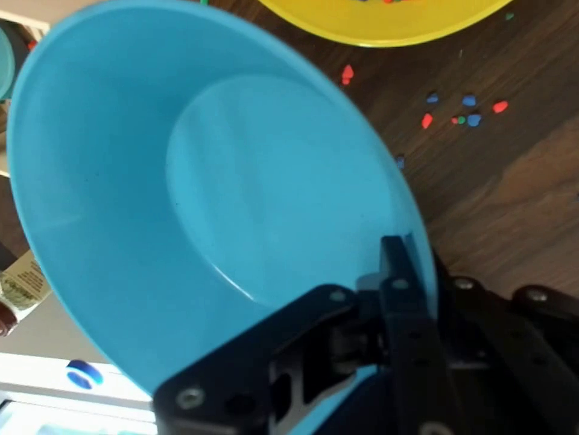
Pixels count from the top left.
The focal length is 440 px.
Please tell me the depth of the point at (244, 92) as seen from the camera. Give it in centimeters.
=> Around 18.7 cm.
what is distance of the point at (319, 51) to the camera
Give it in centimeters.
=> Roughly 27.9 cm from the viewpoint.
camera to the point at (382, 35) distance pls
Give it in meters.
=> Around 0.198 m.
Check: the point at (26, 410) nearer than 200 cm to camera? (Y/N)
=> Y
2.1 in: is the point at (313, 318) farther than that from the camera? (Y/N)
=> Y
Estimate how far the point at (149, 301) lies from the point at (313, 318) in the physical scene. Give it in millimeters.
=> I get 139 mm.
